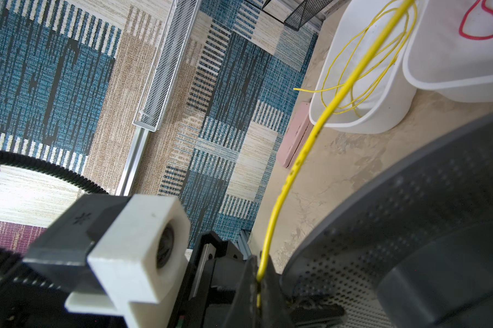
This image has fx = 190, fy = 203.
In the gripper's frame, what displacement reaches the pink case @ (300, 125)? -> right by 108 mm, down by 43 mm, forward by 379 mm
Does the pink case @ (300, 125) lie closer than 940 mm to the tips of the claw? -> yes
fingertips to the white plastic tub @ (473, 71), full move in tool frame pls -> right by 238 mm, up by 80 mm, forward by 158 mm
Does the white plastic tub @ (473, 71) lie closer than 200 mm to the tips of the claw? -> no
